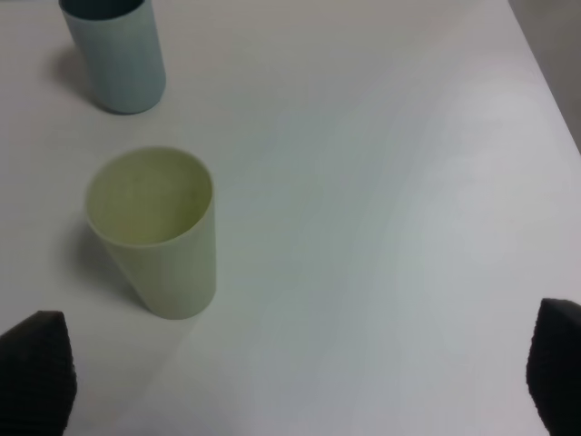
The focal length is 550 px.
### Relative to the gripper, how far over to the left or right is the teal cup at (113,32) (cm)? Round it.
13 centimeters to the left

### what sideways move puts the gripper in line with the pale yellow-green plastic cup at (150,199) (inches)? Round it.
4 inches to the left

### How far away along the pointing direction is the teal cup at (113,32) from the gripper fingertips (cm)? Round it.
36 centimeters

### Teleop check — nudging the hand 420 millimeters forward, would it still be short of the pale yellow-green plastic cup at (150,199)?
No

